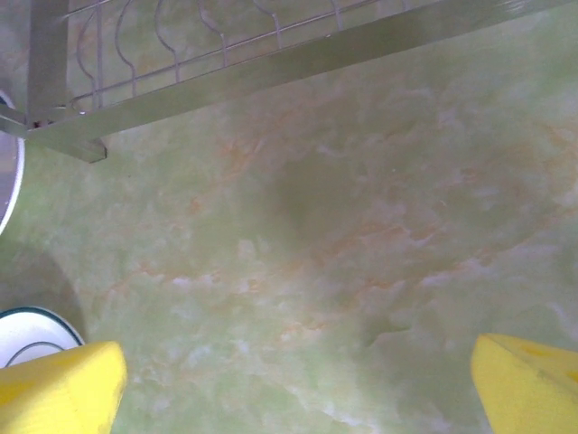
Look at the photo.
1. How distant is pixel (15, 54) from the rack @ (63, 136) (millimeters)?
220
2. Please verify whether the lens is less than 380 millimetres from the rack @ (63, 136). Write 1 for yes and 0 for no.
1
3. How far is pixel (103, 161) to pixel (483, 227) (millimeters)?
304
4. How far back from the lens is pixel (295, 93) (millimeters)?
257
